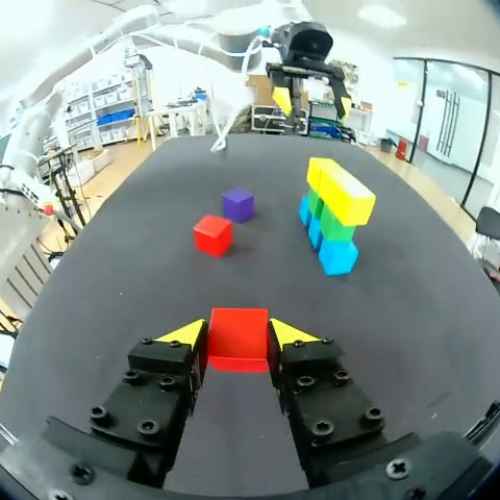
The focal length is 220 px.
In terms of depth, which comes first from the camera: the purple cube at pixel <236, 200> or the blue cube at pixel <339, 255>? blue cube
Can you tell me which is farther away, the centred yellow cube at pixel <348, 198> or the red cube at pixel <211, 229>? red cube
Test: the red cube at pixel <211, 229> width greater than 7.6 centimetres? Reply YES or NO. NO
Would you mind estimating how wide the purple cube at pixel <236, 200> is (centimetres)? Round it. Digits only. 4
